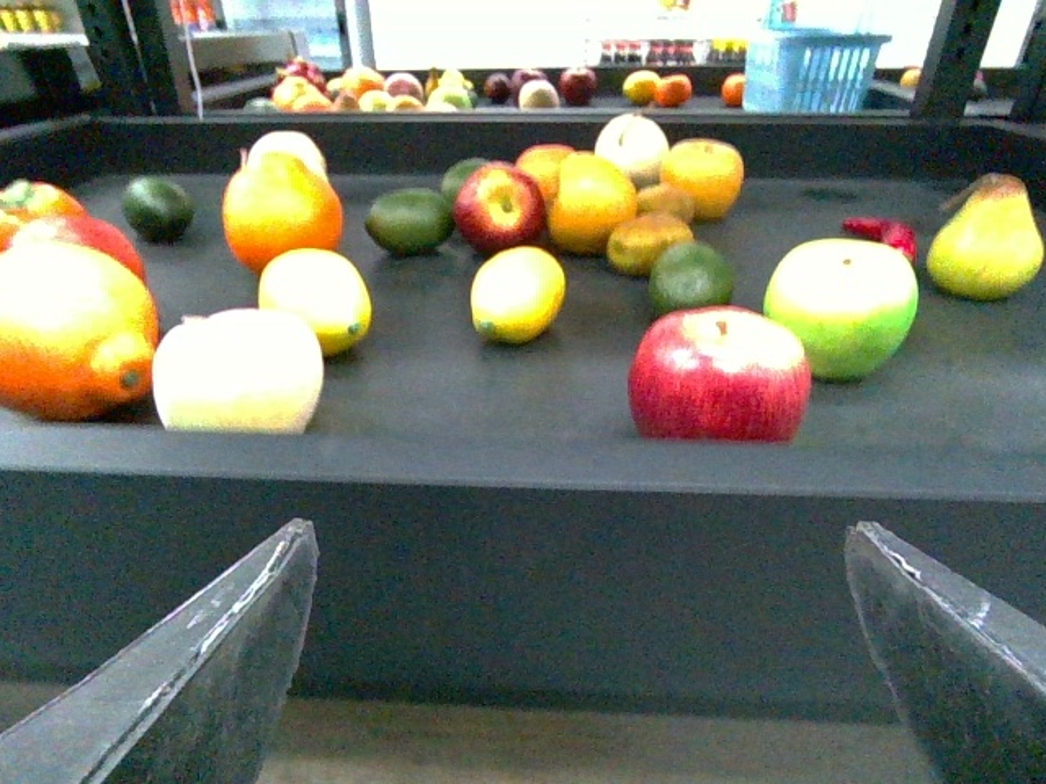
Could a parallel gripper set to 4 cm close around the yellow oval lemon? Yes or no?
No.
In terms of distance to the camera, which is greater: the red apple seen at (x=719, y=374) or the yellow oval lemon?
The yellow oval lemon.
From where this photo was taken, how far away is the green apple seen at (x=842, y=306) in centimeters?
35.9 cm.
The dark green lime — depth in centimeters?
45.3 cm.
